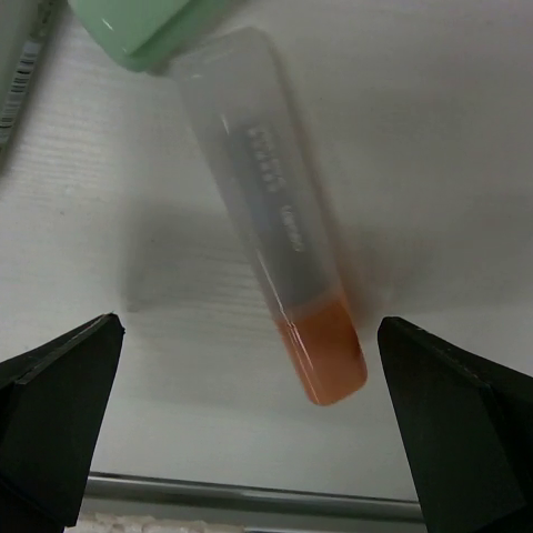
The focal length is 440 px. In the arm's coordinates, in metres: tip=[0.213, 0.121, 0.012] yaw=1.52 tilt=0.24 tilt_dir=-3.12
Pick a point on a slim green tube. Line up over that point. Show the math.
Slim green tube: pixel (20, 27)
Spot straight below the gripper: (247, 308)
Offset right in the image ≈ -0.053 m
Offset up in the image ≈ 0.091 m
Image right, in the arm's axes = (cos(yaw), sin(yaw)) = (cos(1.52), sin(1.52)) = (0.051, 0.999)
Image up, in the arm's axes = (-sin(yaw), cos(yaw)) = (-0.999, 0.051)
Move = offset right * image right + offset up * image up = -0.053 * (0.051, 0.999) + 0.091 * (-0.999, 0.051) = (-0.094, -0.048) m
New position = tip + move = (0.213, 0.121) + (-0.094, -0.048) = (0.119, 0.073) m
Length of the move = sqrt((-0.094)^2 + (-0.048)^2) = 0.106 m
Lined up to begin with (within 0.02 m)? 0.106 >= 0.02, so no
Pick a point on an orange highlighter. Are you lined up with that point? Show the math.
Orange highlighter: pixel (227, 78)
Spot straight below the gripper: (247, 308)
Offset right in the image ≈ -0.004 m
Offset up in the image ≈ 0.078 m
Image right, in the arm's axes = (cos(yaw), sin(yaw)) = (cos(1.52), sin(1.52)) = (0.051, 0.999)
Image up, in the arm's axes = (-sin(yaw), cos(yaw)) = (-0.999, 0.051)
Move = offset right * image right + offset up * image up = -0.004 * (0.051, 0.999) + 0.078 * (-0.999, 0.051) = (-0.078, 0.000) m
New position = tip + move = (0.213, 0.121) + (-0.078, 0.000) = (0.135, 0.121) m
Length of the move = sqrt((-0.078)^2 + 0.000^2) = 0.078 m
Lined up (within 0.02 m)? 0.078 >= 0.02, so no
